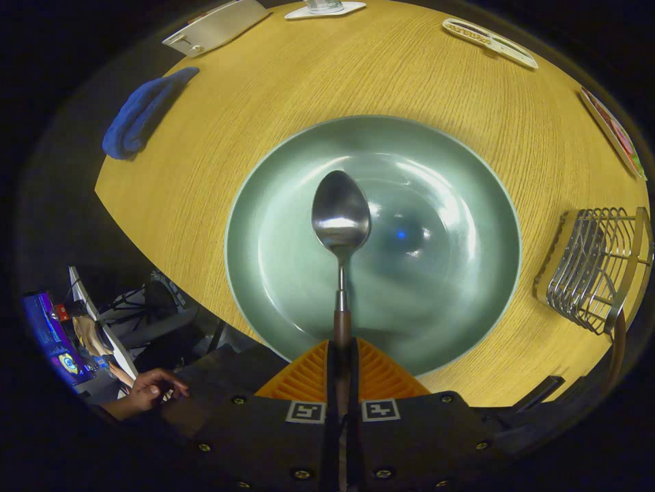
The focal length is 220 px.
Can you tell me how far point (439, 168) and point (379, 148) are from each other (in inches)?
1.75

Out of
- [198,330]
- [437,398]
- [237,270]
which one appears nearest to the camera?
[437,398]

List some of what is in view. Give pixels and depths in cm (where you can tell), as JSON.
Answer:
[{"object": "spoon", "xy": [340, 225], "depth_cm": 14.4}, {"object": "blue cloth", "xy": [138, 116]}, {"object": "wire cutlery holder", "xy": [595, 270]}, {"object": "round wooden table", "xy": [284, 102], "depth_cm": 16.9}, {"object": "green plate", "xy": [448, 307], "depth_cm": 13.9}]

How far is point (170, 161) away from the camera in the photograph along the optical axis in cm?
20.9

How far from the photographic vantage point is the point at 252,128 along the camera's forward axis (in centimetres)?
17.8

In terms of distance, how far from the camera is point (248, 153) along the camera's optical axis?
0.18 meters

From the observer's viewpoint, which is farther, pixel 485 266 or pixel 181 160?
pixel 181 160

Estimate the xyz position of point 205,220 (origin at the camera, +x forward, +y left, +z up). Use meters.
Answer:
(0.196, 0.120, 0.030)

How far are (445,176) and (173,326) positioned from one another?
118.5 cm

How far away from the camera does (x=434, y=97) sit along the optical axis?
0.450 feet

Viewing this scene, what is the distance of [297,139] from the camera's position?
0.13 metres

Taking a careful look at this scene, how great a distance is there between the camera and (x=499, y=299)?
11.4cm

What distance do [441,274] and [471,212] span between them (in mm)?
55

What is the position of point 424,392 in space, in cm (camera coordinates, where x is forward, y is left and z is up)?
(7.1, -4.1, -7.3)

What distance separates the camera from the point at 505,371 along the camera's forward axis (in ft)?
0.43

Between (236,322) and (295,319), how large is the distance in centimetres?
7.4

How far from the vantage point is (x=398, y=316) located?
15.0cm

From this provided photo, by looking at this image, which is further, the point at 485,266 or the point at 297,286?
the point at 297,286
